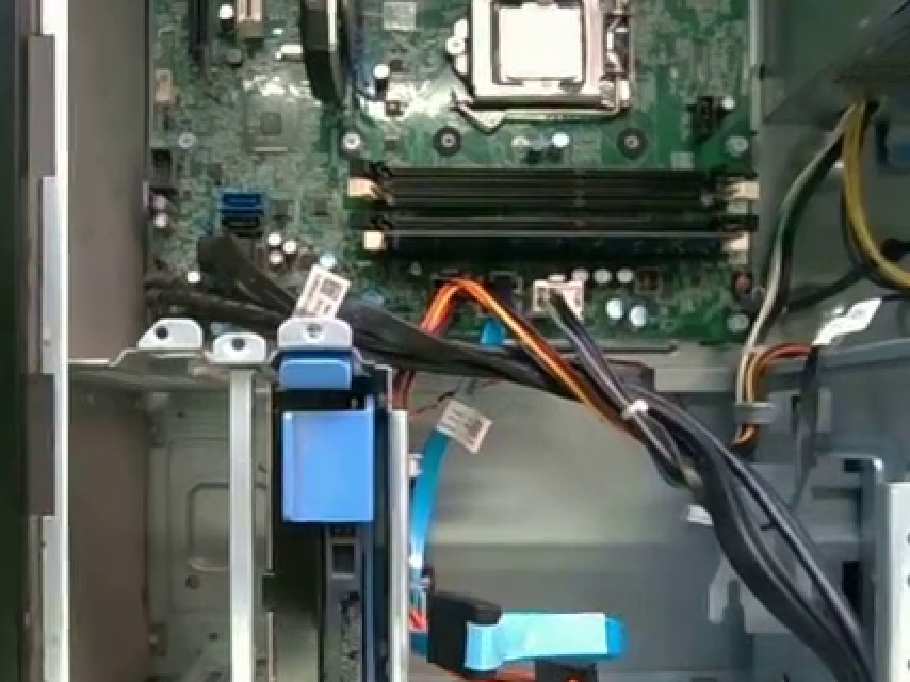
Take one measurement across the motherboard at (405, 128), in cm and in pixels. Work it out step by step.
Actual size ≈ 24.5 cm
Edge pixels: (152, 128), (751, 128)
Size in the image = 751 - 152 = 599 px
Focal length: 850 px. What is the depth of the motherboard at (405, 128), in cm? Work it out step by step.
Depth = focal length × actual size / size in the image = 850 × 24.5 / 599 = 34.8 cm
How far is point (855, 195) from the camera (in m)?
0.319
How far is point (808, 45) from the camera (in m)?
0.317
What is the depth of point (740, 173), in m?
0.337
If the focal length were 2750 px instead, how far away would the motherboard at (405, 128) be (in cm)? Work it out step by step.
Depth = focal length × actual size / size in the image = 2750 × 24.5 / 599 = 112.5 cm
